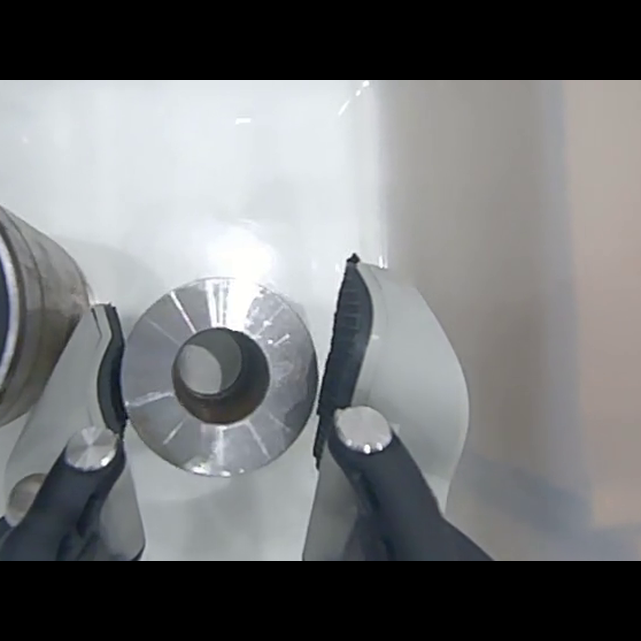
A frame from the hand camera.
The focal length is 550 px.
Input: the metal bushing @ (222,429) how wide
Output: 0.037 metres
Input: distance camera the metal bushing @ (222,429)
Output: 0.102 metres
